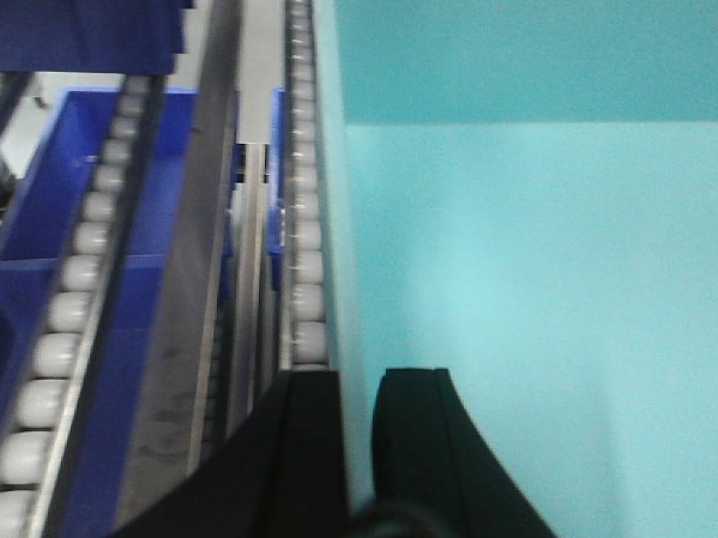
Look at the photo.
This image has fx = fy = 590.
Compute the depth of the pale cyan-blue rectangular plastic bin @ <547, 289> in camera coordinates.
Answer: Around 21.1 centimeters.
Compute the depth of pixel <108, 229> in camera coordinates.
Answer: Around 48.3 centimeters.
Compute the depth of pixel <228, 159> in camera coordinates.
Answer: Around 54.3 centimeters.
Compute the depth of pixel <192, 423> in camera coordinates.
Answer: Around 35.7 centimeters.
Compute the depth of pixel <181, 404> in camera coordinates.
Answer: Around 36.3 centimeters.
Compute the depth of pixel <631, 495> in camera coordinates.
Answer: Around 20.3 centimeters.
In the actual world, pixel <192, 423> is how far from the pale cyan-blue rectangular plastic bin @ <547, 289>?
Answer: Around 23.6 centimeters.
